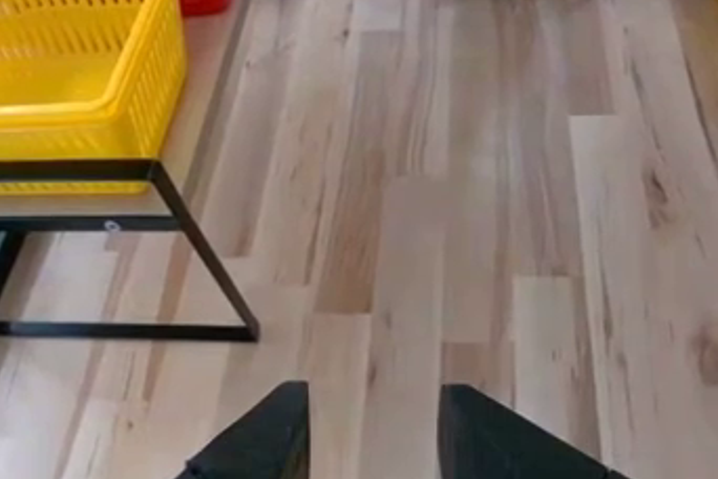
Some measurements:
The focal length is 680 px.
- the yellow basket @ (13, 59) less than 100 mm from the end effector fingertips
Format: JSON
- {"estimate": false}
